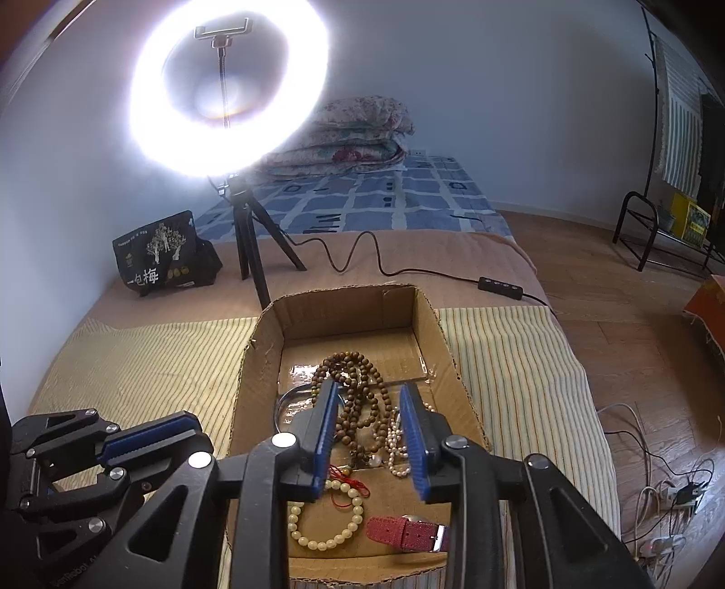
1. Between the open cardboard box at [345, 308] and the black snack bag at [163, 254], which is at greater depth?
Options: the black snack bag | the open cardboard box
the black snack bag
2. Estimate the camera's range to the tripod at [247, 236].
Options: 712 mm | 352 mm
352 mm
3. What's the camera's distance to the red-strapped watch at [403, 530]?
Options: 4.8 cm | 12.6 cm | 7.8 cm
12.6 cm
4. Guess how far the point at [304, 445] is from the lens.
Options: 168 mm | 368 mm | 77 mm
77 mm
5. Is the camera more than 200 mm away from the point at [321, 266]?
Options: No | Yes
Yes
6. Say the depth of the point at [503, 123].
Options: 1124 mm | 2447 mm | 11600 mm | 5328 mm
1124 mm
